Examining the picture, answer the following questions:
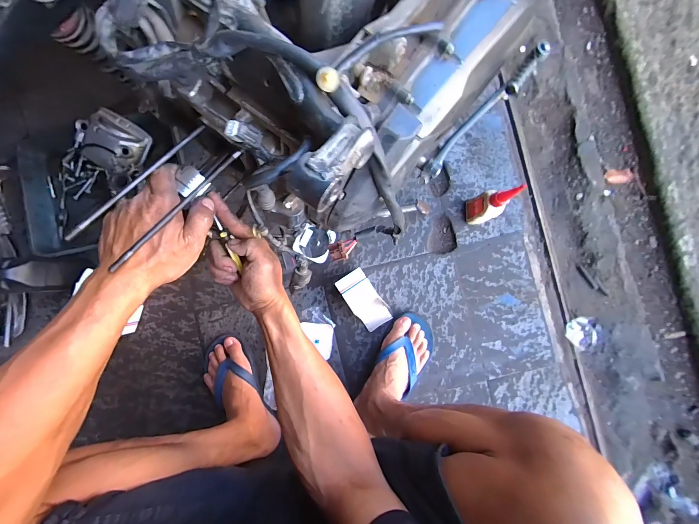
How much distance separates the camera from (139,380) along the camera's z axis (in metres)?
0.654

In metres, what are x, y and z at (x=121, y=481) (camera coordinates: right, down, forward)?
(-0.272, 0.262, 0.351)

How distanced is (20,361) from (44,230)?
58.8 cm

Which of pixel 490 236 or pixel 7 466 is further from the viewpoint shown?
pixel 490 236

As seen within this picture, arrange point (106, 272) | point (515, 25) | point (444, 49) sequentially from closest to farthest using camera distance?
1. point (106, 272)
2. point (444, 49)
3. point (515, 25)

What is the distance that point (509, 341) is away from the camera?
0.637 metres

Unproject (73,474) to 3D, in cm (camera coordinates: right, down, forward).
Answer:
(-30.4, 23.4, 32.4)

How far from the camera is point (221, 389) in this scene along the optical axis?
0.600 m

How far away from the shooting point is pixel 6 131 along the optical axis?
2.191 feet

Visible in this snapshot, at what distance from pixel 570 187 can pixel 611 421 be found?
537mm

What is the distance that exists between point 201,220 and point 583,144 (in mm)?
835

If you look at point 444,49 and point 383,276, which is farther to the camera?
point 383,276

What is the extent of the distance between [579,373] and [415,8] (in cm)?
76.0

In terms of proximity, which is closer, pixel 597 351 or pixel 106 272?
pixel 106 272

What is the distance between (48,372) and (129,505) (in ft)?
0.688

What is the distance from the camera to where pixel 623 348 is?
65.3 centimetres

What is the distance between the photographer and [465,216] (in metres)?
0.651

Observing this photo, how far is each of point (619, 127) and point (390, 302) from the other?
695 millimetres

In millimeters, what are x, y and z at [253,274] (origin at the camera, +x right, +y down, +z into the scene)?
(-116, 15, 357)

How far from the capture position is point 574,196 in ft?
2.257

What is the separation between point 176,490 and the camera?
1.228ft

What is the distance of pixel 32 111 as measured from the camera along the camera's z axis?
69.3 cm

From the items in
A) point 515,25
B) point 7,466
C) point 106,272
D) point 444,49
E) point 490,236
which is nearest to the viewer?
point 7,466
